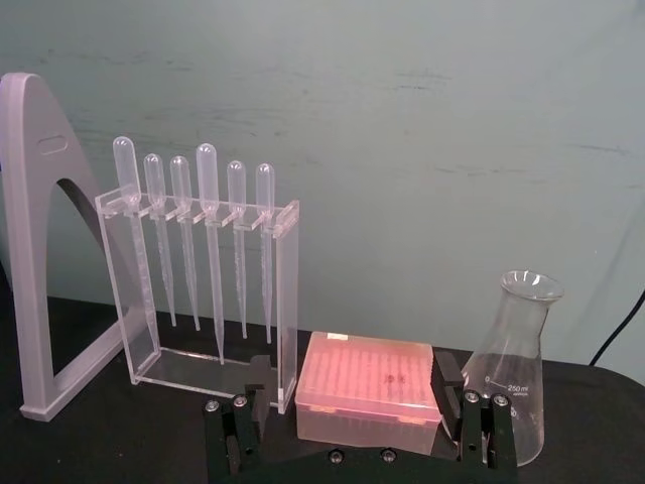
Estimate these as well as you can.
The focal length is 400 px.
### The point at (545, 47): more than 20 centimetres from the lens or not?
Yes.

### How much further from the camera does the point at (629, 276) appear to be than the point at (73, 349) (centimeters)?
From the viewpoint, the point at (629, 276) is farther than the point at (73, 349) by approximately 26.5 centimetres.

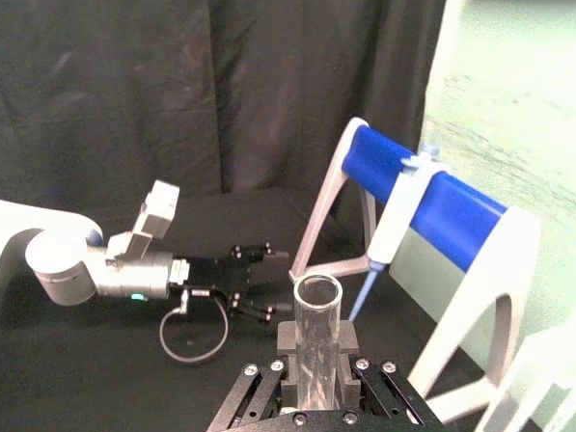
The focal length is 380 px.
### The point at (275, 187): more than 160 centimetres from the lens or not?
No.

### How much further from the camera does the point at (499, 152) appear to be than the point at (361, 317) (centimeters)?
From the viewpoint, the point at (499, 152) is farther than the point at (361, 317) by approximately 17.1 centimetres.

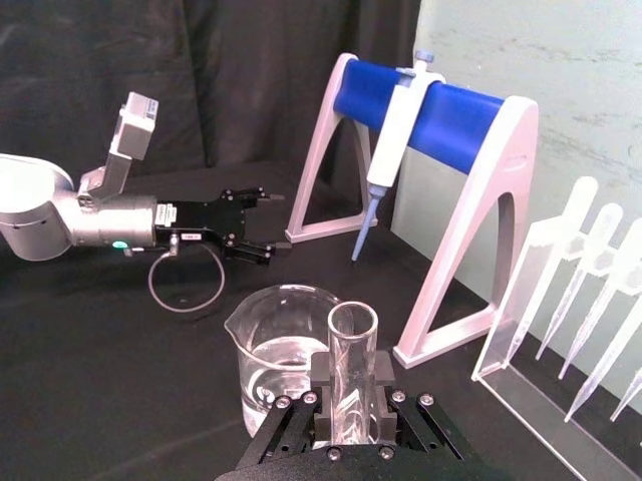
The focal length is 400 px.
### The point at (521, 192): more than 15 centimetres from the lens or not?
Yes.

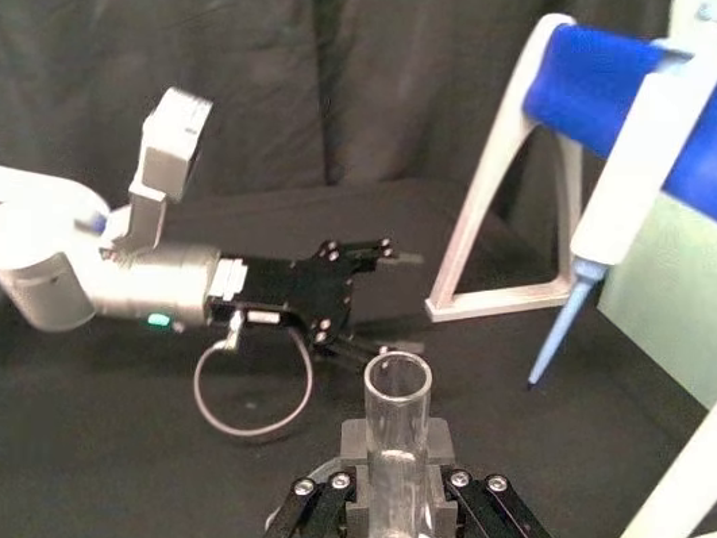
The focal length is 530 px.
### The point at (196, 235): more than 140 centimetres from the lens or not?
No.

